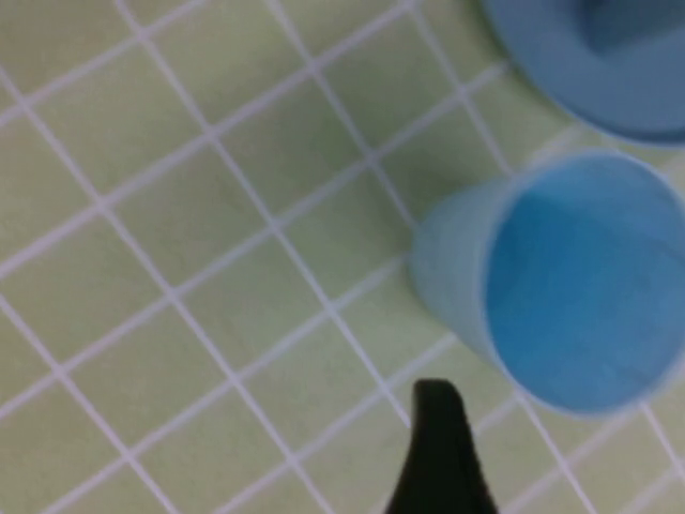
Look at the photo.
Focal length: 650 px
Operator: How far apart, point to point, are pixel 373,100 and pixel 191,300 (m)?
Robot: 0.116
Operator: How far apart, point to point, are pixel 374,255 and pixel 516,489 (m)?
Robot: 0.129
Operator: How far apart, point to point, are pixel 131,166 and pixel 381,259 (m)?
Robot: 0.112
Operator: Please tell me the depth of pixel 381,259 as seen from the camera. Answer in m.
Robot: 0.285
